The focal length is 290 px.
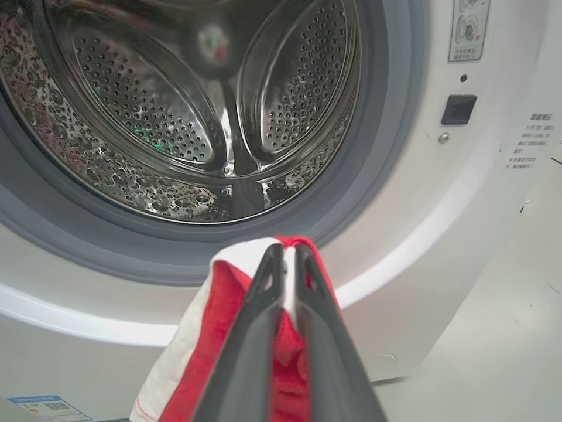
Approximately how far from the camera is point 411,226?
10.22 inches

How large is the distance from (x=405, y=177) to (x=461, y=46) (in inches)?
3.88

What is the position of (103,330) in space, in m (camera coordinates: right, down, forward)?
(-0.181, 0.122, 0.290)

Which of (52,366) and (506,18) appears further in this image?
(52,366)

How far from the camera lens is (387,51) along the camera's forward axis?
0.183 metres

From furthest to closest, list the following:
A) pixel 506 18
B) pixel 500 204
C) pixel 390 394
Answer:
1. pixel 390 394
2. pixel 500 204
3. pixel 506 18

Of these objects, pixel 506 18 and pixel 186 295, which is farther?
pixel 186 295

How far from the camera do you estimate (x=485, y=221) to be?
0.260 m

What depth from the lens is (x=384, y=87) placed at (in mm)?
197

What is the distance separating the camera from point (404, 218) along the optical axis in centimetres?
25.7

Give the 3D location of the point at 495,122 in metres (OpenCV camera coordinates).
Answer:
(0.157, -0.065, 0.203)

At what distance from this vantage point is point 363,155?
23.2 cm

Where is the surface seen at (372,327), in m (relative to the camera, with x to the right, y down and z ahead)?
(0.122, 0.157, 0.371)

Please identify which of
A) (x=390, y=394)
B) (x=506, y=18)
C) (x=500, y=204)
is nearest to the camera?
(x=506, y=18)

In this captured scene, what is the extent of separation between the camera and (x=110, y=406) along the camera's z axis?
378mm

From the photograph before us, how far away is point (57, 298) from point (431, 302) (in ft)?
1.344

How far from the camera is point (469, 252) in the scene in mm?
286

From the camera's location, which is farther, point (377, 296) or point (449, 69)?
point (377, 296)

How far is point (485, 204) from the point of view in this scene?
0.247 m

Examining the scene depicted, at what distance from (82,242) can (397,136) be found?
0.274m

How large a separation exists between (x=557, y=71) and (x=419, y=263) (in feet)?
0.635

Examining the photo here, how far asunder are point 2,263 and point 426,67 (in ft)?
1.213

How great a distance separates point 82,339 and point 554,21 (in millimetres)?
454
